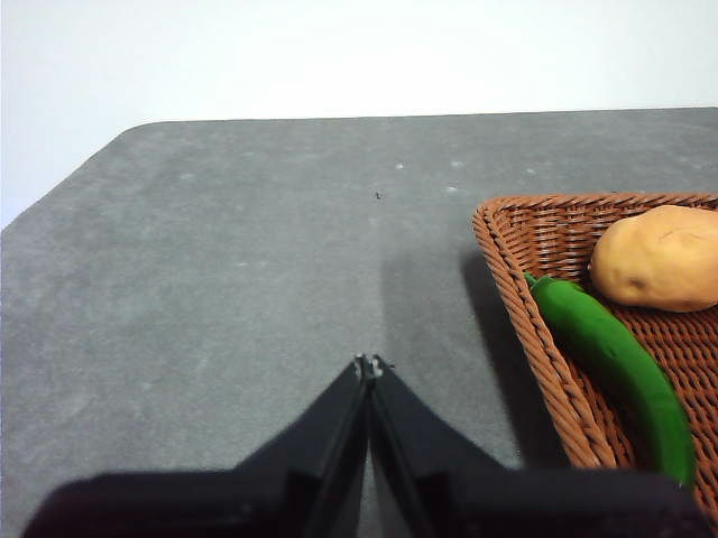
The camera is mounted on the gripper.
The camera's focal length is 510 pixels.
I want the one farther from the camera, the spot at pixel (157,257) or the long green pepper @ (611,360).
the spot at pixel (157,257)
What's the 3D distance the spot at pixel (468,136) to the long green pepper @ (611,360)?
48 cm
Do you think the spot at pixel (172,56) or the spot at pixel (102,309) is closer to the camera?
the spot at pixel (102,309)
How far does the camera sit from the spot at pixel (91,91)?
72 cm
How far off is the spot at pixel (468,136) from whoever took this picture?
67 cm
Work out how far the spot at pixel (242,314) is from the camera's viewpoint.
35 cm
